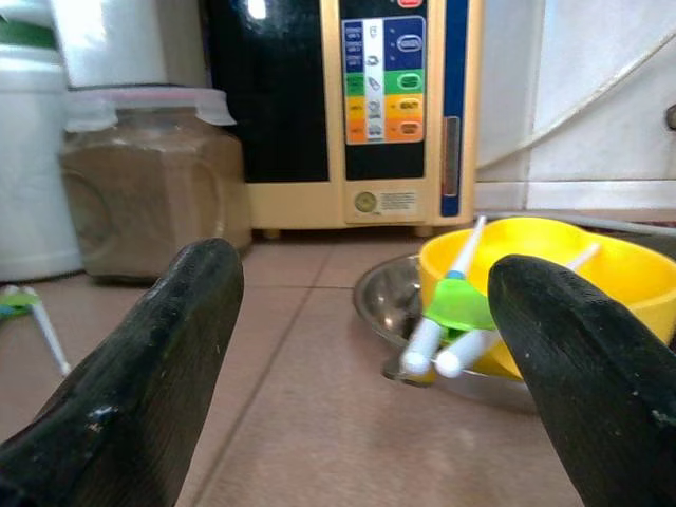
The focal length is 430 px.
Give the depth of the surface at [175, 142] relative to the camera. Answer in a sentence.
The surface at [175, 142] appears at a camera distance of 29.7 cm.
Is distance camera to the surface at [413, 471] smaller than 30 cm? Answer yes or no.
yes
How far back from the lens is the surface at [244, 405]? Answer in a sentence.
From where the picture was taken, the surface at [244, 405] is about 19.3 cm away.
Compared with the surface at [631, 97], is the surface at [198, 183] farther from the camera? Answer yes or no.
no
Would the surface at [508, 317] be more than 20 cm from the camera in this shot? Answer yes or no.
no
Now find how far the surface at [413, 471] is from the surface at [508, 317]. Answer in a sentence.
Measured point to point, the surface at [508, 317] and the surface at [413, 471] are 8.9 cm apart.
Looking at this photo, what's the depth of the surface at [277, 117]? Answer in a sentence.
In this image, the depth of the surface at [277, 117] is roughly 37.3 cm.
